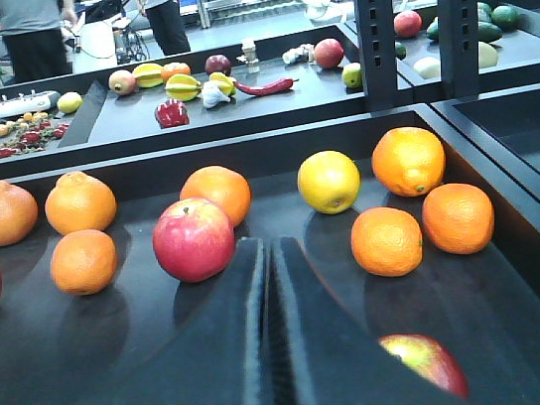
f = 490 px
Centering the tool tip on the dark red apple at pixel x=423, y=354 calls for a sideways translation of 0.110 m to the right.
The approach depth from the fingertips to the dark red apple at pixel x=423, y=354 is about 0.161 m.
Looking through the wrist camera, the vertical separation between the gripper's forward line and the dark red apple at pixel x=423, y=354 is 0.178 m down.
